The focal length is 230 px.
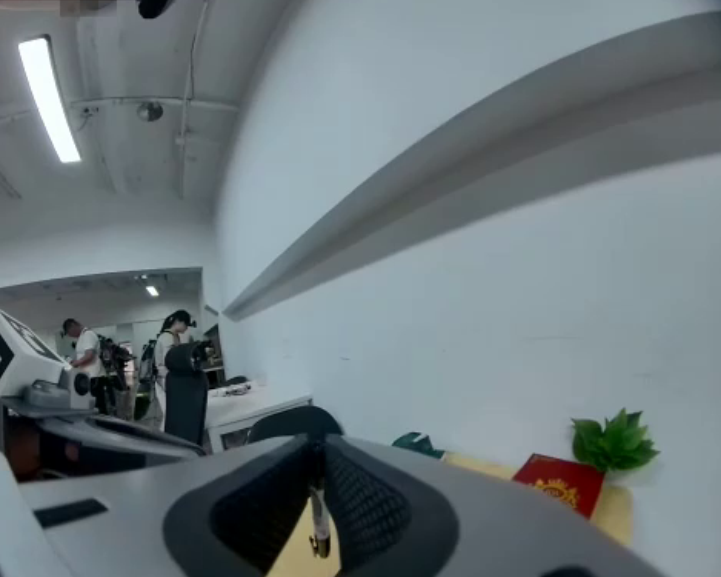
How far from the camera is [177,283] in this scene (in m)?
4.046

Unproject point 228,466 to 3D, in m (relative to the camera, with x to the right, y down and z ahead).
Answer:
(-0.045, 0.063, 0.059)

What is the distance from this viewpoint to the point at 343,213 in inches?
29.64

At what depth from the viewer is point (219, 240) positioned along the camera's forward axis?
100.45 inches

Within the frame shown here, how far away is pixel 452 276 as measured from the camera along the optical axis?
60.0cm

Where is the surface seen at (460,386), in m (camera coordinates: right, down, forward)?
(0.273, 0.252, 0.575)

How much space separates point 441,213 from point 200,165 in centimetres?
289.9

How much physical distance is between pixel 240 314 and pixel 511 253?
100.70 inches

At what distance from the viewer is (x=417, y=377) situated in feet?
2.235

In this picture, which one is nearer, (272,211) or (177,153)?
(272,211)

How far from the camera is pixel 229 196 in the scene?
6.302ft

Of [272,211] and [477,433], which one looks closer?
[477,433]

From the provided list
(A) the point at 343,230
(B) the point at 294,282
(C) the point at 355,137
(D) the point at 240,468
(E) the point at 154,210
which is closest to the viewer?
(D) the point at 240,468

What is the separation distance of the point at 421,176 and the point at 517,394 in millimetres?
582

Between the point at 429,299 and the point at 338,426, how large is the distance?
0.735 metres

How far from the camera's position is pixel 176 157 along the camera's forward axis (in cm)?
209.7

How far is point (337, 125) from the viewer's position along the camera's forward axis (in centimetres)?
67.3

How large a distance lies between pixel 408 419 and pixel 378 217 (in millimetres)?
677

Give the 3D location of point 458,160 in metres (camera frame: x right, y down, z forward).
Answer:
(0.251, -0.320, 0.552)

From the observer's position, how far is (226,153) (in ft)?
6.709

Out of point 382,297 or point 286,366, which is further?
point 286,366

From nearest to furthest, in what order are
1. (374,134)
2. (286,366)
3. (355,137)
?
(374,134)
(355,137)
(286,366)

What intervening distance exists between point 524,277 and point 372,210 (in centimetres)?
49.0
